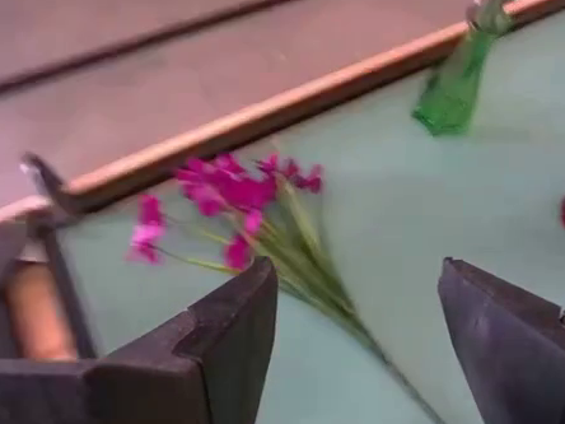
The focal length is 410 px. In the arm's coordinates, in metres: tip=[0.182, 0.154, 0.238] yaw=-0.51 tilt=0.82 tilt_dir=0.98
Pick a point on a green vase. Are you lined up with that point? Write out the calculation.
Green vase: pixel (446, 105)
Going straight down, the gripper lands at: (313, 367)
Error right in the picture ≈ 0.127 m
Error up in the picture ≈ 0.240 m
Picture right, in the arm's axes = (cos(yaw), sin(yaw)) = (cos(-0.51), sin(-0.51)) = (0.873, -0.488)
Picture up, in the arm's axes = (-sin(yaw), cos(yaw)) = (0.488, 0.873)
Move = error right × picture right + error up × picture up = 0.127 × (0.873, -0.488) + 0.240 × (0.488, 0.873) = (0.228, 0.148) m
New position = tip + move = (0.182, 0.154) + (0.228, 0.148) = (0.410, 0.302) m
Length of the move = √(0.228² + 0.148²) = 0.272 m
Lined up (within 0.02 m)? 0.272 ≥ 0.02, so no
